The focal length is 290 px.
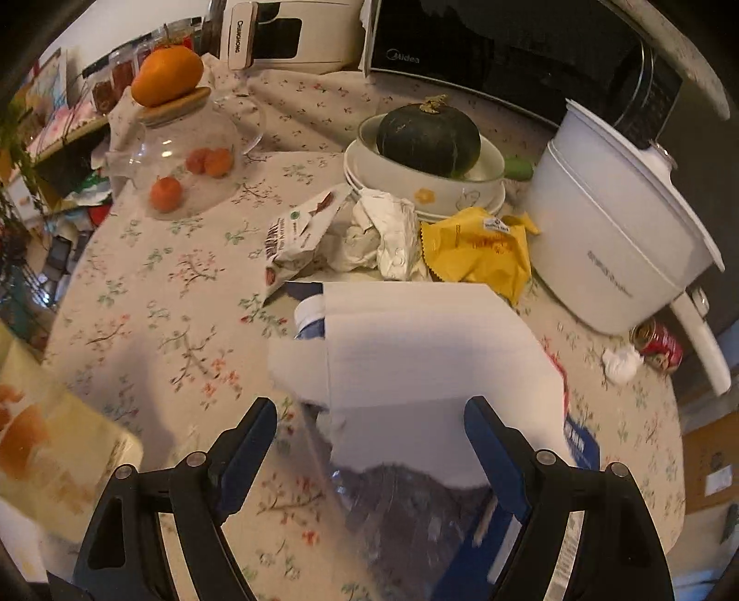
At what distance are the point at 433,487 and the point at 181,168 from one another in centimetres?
39.2

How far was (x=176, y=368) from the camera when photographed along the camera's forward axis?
0.17 metres

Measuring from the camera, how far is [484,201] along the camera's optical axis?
0.22 metres

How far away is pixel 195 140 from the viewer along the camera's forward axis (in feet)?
0.68

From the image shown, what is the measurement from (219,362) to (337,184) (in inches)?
8.96

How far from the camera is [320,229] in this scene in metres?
0.18

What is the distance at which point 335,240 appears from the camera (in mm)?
212

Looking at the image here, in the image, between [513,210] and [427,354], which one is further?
[513,210]

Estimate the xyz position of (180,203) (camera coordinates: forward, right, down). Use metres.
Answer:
(0.249, -0.217, -0.138)

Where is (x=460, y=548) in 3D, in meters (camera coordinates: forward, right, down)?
(0.138, 0.059, 0.147)

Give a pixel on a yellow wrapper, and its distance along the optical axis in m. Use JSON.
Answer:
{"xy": [480, 249], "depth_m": 0.212}

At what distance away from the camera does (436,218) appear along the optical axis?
220mm

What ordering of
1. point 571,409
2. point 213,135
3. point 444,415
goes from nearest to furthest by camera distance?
1. point 444,415
2. point 571,409
3. point 213,135

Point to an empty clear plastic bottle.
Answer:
[396,504]

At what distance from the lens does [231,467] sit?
0.07m

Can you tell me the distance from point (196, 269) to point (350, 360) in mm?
176

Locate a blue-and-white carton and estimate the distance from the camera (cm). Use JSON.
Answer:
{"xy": [415, 351], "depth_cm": 14.2}

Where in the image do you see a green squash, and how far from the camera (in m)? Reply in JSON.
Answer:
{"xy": [427, 134], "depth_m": 0.197}

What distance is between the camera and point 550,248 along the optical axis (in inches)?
8.89

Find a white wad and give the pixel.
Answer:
[620, 363]

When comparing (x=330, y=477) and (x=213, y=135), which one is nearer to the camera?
(x=330, y=477)

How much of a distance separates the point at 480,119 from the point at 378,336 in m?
0.36

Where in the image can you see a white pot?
[614,222]
